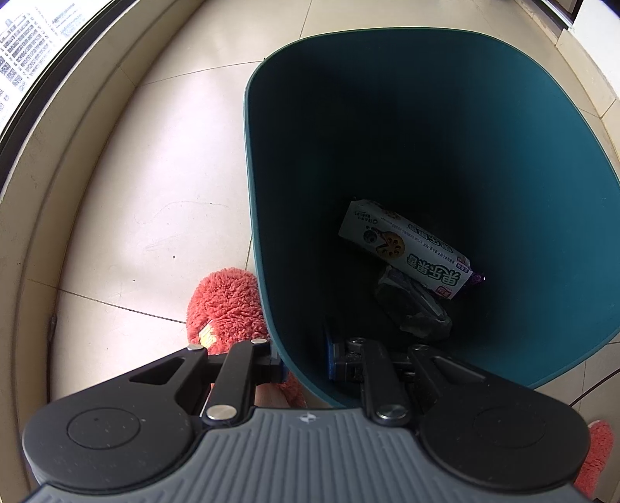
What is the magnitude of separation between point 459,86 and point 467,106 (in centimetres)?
2.3

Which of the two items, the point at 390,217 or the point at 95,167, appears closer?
the point at 390,217

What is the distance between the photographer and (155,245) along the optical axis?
18.39 inches

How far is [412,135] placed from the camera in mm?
258

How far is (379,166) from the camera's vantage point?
0.305m

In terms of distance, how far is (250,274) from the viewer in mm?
397

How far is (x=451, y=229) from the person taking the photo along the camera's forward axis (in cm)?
35.5

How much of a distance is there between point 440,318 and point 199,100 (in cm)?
62.3

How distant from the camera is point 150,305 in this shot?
44.1cm

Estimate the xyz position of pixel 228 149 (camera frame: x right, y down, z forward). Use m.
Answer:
(-0.147, -0.203, 0.495)

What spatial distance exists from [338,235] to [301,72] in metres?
0.218

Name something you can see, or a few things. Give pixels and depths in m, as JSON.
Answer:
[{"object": "fluffy pink slipper", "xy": [227, 302], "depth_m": 0.350}, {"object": "green bin", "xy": [446, 116], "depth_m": 0.224}, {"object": "dark wrapper", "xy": [415, 306], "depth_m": 0.327}, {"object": "cookie pack", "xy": [407, 248], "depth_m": 0.324}]

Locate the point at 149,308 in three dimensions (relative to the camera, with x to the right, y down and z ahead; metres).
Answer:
(-0.269, 0.080, 0.441)

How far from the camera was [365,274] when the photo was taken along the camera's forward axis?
1.220 ft

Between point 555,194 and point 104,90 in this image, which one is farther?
point 104,90

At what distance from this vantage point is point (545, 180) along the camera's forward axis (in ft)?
0.564

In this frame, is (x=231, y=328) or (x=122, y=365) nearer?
(x=231, y=328)

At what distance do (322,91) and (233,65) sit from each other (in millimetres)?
530
